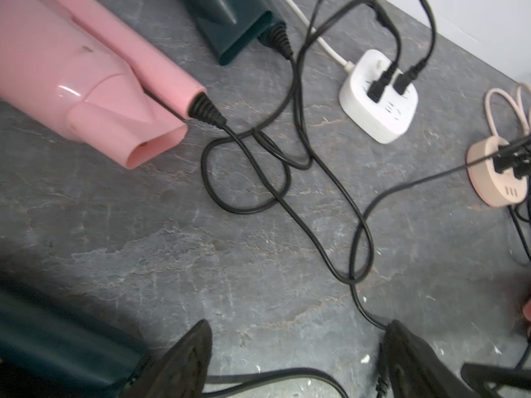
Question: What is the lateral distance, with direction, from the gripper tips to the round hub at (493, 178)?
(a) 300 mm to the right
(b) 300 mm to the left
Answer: (a) 300 mm to the right

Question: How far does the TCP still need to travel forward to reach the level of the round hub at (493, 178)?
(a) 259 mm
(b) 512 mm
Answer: (a) 259 mm

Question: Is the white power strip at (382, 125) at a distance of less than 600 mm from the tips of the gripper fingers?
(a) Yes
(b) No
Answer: (a) Yes

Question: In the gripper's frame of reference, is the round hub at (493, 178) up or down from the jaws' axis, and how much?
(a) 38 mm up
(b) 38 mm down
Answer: (b) 38 mm down

